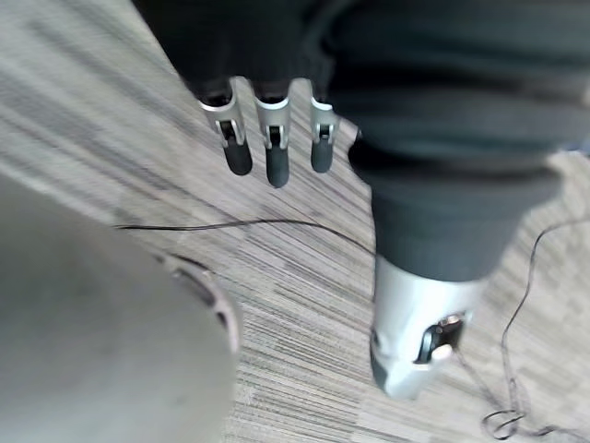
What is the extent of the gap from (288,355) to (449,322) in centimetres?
63.0

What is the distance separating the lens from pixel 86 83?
48.6cm

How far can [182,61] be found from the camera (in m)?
0.066

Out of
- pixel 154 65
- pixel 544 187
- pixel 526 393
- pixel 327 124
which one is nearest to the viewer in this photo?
pixel 544 187

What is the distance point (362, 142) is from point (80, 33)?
66.4cm

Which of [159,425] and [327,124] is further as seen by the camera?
[327,124]

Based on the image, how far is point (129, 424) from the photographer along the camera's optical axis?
7.3 centimetres

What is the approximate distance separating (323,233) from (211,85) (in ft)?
2.005

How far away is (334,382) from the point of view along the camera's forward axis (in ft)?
2.272

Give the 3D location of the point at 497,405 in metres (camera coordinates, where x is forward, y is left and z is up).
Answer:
(0.967, -0.670, -0.610)

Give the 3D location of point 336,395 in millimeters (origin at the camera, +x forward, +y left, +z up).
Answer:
(692, -80, -411)

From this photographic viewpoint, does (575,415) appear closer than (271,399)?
No

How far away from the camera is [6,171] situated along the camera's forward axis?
1.435 feet

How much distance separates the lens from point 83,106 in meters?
0.485

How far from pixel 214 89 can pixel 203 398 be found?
142 mm

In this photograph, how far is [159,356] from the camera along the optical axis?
8.5 cm

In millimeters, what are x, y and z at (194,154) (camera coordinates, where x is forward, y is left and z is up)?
(565, 219, 150)

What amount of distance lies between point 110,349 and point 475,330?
110.5 centimetres

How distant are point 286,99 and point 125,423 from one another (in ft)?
0.468

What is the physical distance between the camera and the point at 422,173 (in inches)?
2.13

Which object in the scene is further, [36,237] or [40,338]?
[36,237]

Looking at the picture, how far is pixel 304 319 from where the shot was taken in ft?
2.176

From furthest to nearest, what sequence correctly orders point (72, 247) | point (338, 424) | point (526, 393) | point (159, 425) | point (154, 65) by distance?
point (526, 393) > point (338, 424) > point (154, 65) > point (72, 247) > point (159, 425)
